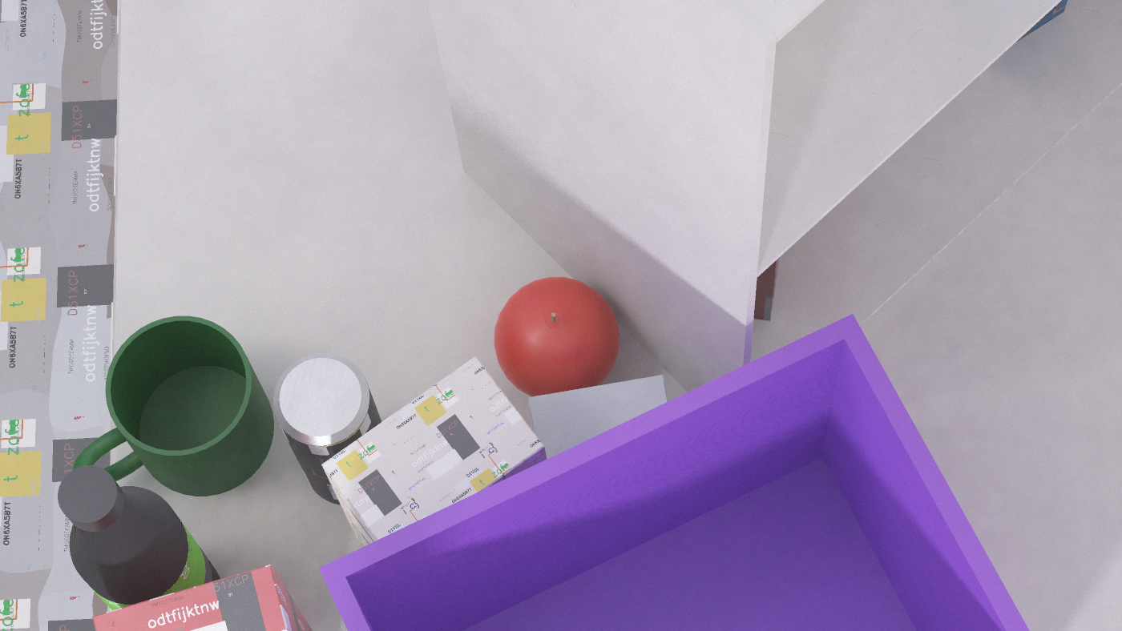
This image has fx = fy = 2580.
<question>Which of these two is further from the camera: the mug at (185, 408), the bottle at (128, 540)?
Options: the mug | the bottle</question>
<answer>the mug</answer>
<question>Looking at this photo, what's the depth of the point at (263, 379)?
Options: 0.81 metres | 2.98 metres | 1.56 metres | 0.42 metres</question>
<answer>1.56 metres</answer>
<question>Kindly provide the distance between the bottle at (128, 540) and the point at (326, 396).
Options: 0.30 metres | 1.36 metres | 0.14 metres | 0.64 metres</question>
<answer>0.14 metres</answer>
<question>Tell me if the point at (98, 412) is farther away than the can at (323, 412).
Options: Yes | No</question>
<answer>Yes</answer>
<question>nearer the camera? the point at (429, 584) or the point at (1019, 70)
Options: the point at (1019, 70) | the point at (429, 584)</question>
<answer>the point at (429, 584)</answer>
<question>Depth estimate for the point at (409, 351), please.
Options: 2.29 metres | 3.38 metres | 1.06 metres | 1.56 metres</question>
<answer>1.56 metres</answer>
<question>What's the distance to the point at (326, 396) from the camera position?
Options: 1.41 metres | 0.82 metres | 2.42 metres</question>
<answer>1.41 metres</answer>
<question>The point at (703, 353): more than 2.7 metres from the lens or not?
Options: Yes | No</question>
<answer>No</answer>
